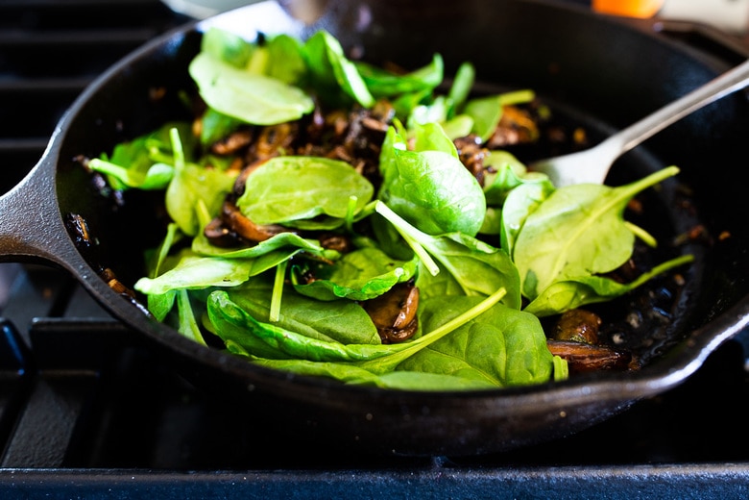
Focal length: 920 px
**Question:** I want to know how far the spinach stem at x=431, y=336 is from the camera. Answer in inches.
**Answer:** 11.3 inches

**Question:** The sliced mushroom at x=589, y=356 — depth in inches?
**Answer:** 11.3 inches

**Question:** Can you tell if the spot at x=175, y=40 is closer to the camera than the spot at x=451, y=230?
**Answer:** No

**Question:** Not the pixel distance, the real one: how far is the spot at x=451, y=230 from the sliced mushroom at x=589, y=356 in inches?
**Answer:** 2.4 inches

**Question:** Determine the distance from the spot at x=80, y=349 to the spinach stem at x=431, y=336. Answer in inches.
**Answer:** 5.4 inches

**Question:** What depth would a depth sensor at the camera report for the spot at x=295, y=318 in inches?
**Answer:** 11.6 inches

